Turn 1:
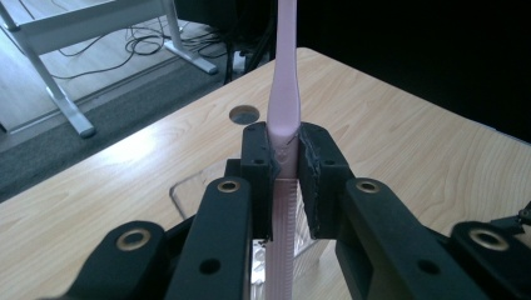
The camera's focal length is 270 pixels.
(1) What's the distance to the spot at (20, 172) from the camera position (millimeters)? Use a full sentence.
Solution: The spot at (20, 172) appears at a camera distance of 1072 mm.
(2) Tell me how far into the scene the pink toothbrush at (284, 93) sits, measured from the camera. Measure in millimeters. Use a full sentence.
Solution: The z-distance from the camera to the pink toothbrush at (284, 93) is 96 mm.
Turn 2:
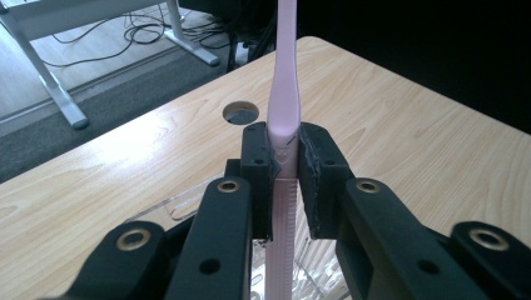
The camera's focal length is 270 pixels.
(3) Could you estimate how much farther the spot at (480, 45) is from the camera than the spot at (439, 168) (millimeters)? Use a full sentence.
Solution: Depth-wise, the spot at (480, 45) exceeds the spot at (439, 168) by 256 mm.
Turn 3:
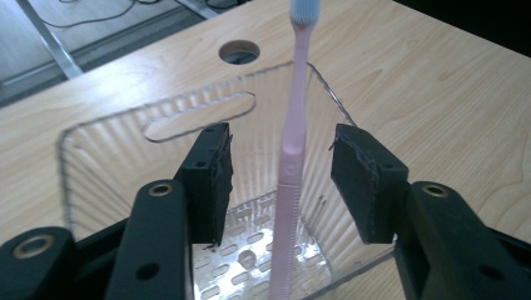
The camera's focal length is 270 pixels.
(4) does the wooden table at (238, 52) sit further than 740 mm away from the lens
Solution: no
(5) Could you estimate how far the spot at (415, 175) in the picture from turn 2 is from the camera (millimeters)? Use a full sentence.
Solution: The camera sees the spot at (415, 175) in the picture from turn 2 at a depth of 305 mm.
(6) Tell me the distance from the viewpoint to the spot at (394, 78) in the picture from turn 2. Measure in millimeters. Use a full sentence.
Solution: From the look of it, the spot at (394, 78) in the picture from turn 2 is 430 mm from the camera.
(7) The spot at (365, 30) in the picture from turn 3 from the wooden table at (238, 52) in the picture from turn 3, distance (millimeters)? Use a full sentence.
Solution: The straight-line distance between the spot at (365, 30) in the picture from turn 3 and the wooden table at (238, 52) in the picture from turn 3 is 165 mm.
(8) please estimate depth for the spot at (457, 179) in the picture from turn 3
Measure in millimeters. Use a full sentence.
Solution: The depth of the spot at (457, 179) in the picture from turn 3 is 224 mm.
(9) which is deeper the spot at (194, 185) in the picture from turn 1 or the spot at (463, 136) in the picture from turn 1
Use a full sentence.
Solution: Looking at the spot at (194, 185) in the picture from turn 1 and the spot at (463, 136) in the picture from turn 1, the one further back is the spot at (463, 136) in the picture from turn 1.
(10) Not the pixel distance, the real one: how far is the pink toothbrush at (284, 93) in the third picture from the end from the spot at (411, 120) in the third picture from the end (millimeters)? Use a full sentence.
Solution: Taking depth into account, the pink toothbrush at (284, 93) in the third picture from the end and the spot at (411, 120) in the third picture from the end are 404 mm apart.
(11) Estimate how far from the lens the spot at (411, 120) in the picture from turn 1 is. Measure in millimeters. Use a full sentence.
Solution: The spot at (411, 120) in the picture from turn 1 appears at a camera distance of 430 mm.
